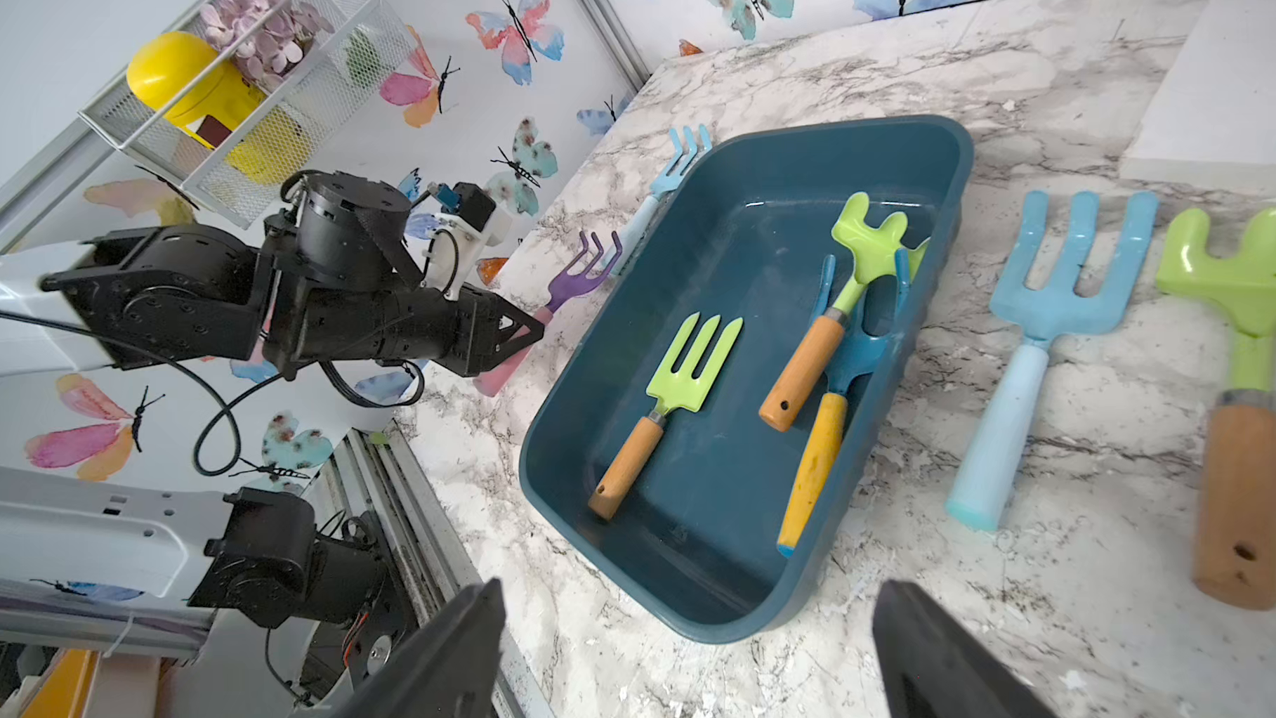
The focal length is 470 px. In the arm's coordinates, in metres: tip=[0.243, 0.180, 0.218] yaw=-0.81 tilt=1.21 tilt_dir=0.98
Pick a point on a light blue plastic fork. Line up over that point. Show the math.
Light blue plastic fork: pixel (1048, 311)
Where the gripper would land: (883, 704)
Offset right in the image ~ 0.144 m
Offset up in the image ~ 0.176 m
Image right, in the arm's axes = (cos(yaw), sin(yaw)) = (cos(-0.81), sin(-0.81)) = (0.689, -0.724)
Image up, in the arm's axes = (-sin(yaw), cos(yaw)) = (0.724, 0.689)
Move = offset right * image right + offset up * image up = 0.144 * (0.689, -0.724) + 0.176 * (0.724, 0.689) = (0.227, 0.017) m
Target = tip + move = (0.243, 0.180) + (0.227, 0.017) = (0.470, 0.197) m
Distance to move = sqrt(0.227**2 + 0.017**2) = 0.228 m
Lined up to begin with (within 0.02 m)? 0.228 >= 0.02, so no
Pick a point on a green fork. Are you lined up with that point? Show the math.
Green fork: pixel (679, 390)
Where the gripper would land: (883, 704)
Offset right in the image ~ -0.110 m
Offset up in the image ~ 0.204 m
Image right, in the arm's axes = (cos(yaw), sin(yaw)) = (cos(-0.81), sin(-0.81)) = (0.689, -0.724)
Image up, in the arm's axes = (-sin(yaw), cos(yaw)) = (0.724, 0.689)
Move = offset right * image right + offset up * image up = -0.110 * (0.689, -0.724) + 0.204 * (0.724, 0.689) = (0.072, 0.220) m
Target = tip + move = (0.243, 0.180) + (0.072, 0.220) = (0.315, 0.400) m
Distance to move = sqrt(0.072**2 + 0.220**2) = 0.231 m
Lined up (within 0.02 m)? 0.231 >= 0.02, so no
